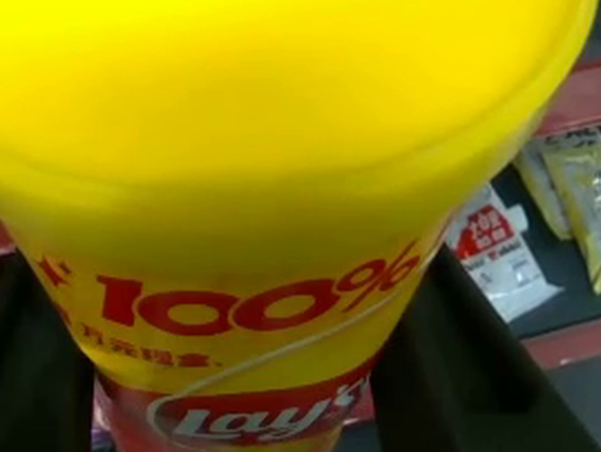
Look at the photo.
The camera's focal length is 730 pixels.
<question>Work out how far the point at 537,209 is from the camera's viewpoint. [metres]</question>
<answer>approx. 0.914 meters</answer>
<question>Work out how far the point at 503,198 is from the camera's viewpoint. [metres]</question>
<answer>approx. 0.904 meters</answer>
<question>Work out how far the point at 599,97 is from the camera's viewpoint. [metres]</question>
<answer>approx. 0.436 meters</answer>
